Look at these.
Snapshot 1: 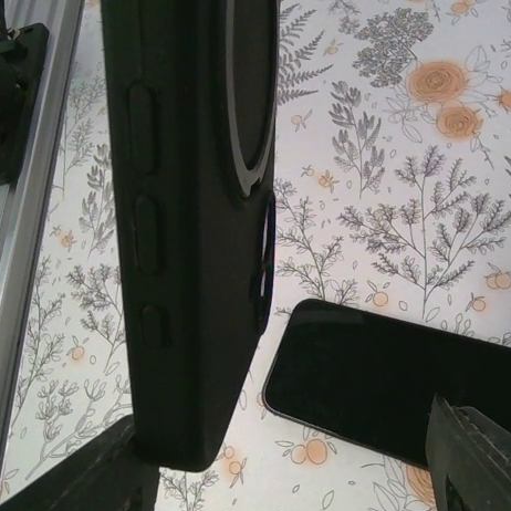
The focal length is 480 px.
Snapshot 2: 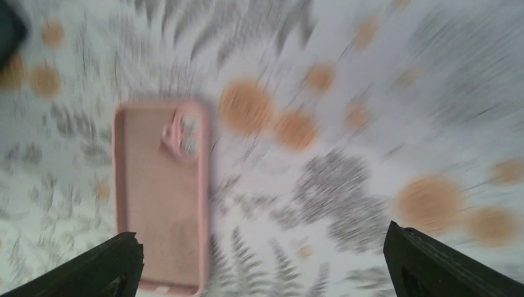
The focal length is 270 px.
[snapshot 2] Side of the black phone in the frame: left.
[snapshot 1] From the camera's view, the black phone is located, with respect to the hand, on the right.
